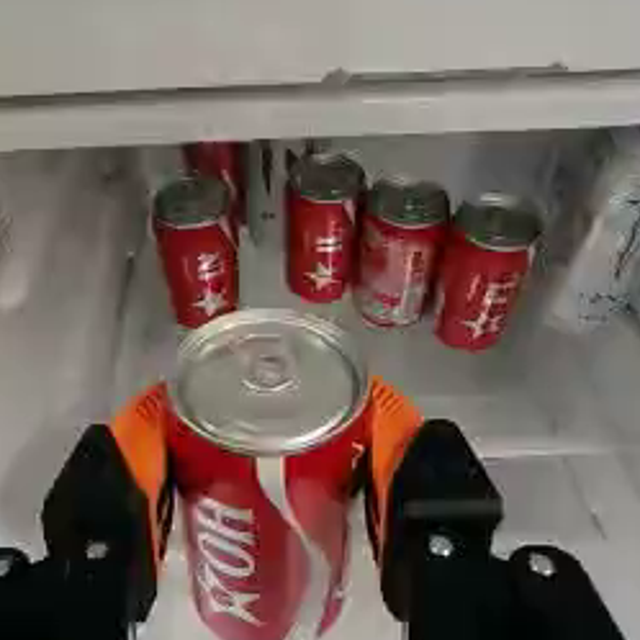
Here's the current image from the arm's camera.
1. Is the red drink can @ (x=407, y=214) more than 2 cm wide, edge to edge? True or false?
true
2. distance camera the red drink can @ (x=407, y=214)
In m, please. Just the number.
0.38
